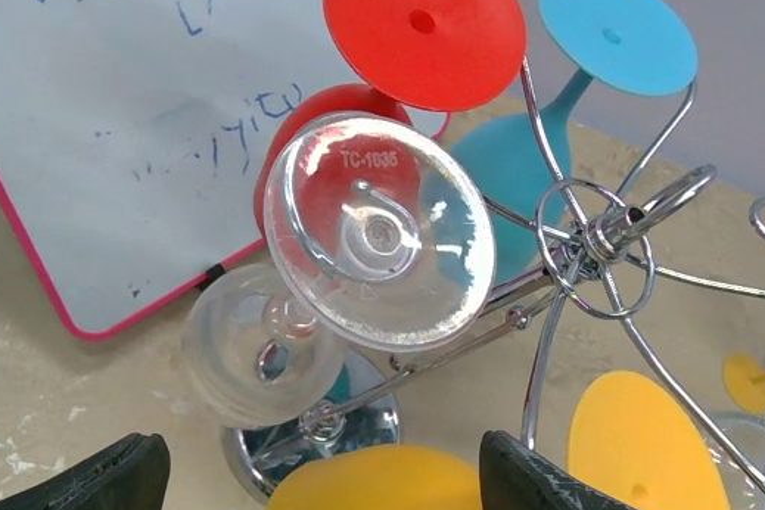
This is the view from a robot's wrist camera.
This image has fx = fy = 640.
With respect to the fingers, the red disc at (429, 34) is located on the right.
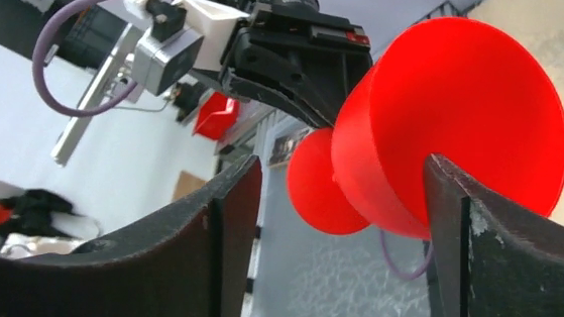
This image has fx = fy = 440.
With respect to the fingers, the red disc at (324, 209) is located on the left.
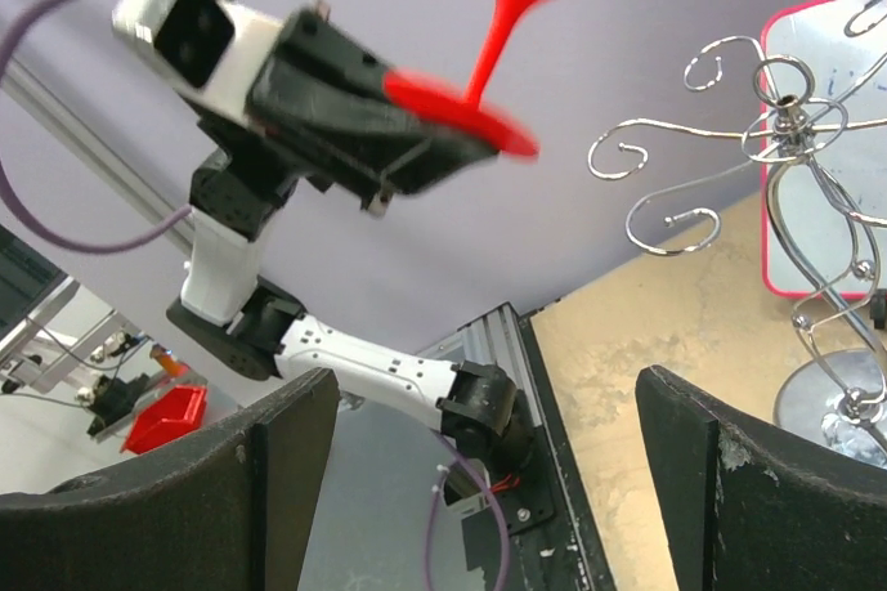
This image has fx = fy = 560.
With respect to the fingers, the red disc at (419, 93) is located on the left.
